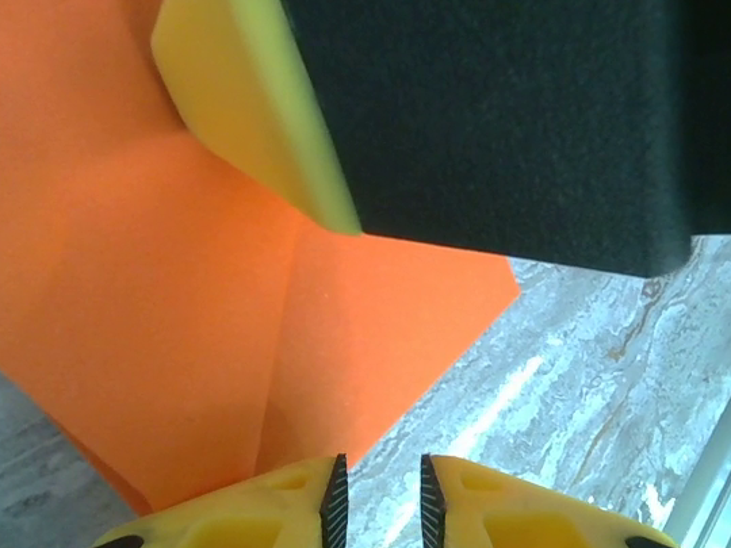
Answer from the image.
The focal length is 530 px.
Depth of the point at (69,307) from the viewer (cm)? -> 7.6 centimetres
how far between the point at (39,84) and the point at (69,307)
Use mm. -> 31 millimetres
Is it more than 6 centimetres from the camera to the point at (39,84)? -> Yes
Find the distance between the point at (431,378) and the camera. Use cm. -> 11.9 centimetres
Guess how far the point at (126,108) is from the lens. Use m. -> 0.079 metres
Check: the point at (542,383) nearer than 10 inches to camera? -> Yes
